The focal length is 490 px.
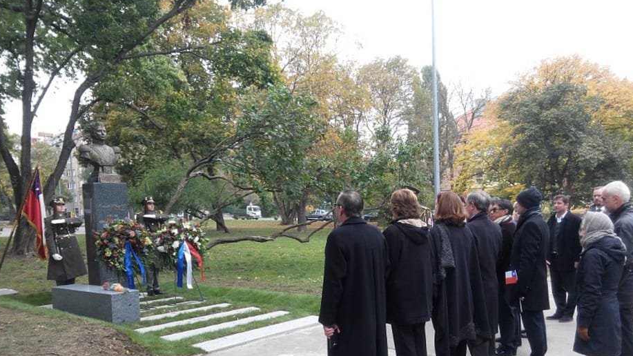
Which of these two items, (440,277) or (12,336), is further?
(12,336)

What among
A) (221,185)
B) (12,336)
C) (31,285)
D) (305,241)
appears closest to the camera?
(12,336)

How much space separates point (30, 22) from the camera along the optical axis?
15.5 metres

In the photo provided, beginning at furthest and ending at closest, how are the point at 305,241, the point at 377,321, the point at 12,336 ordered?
1. the point at 305,241
2. the point at 12,336
3. the point at 377,321

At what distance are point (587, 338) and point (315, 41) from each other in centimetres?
3113

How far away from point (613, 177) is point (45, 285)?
20371mm

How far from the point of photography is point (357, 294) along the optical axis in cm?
400

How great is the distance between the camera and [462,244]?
4.57 meters

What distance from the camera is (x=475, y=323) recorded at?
4.61m

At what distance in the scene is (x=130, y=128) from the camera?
84.9 feet

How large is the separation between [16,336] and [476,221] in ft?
19.7

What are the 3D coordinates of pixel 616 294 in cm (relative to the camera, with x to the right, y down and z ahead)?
(280, 108, 454)

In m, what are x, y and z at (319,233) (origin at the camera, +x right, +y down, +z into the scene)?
(0.25, 4.00, 35.30)

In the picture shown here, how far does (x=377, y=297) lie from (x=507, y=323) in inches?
103

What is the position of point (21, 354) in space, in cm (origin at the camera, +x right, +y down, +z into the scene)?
(-342, 205, 571)

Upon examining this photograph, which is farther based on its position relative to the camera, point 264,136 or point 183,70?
point 183,70

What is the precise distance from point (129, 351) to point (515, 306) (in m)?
4.65

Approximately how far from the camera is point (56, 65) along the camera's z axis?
18320mm

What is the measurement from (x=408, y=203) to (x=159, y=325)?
204 inches

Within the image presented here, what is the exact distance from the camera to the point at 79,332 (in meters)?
6.54

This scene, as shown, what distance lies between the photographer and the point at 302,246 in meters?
23.3

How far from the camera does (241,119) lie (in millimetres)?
13610

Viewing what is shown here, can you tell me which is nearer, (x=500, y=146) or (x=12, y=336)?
(x=12, y=336)
